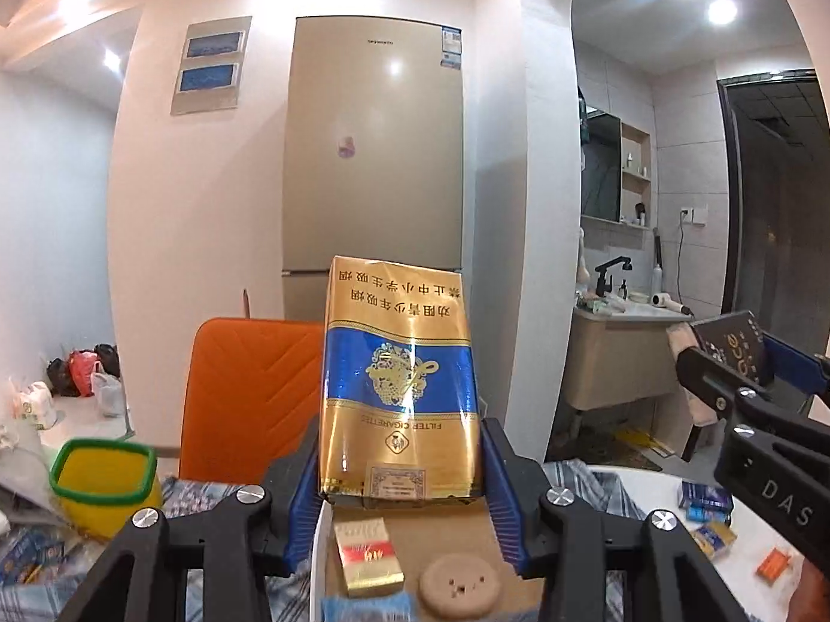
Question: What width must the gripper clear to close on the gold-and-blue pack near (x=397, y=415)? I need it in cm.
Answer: 4.8cm

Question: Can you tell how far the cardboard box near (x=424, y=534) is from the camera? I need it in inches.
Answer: 14.8in

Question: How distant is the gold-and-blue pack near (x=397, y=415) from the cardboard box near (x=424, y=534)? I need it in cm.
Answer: 34.3cm

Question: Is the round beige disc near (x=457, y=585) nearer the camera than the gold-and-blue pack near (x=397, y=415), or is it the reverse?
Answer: the gold-and-blue pack

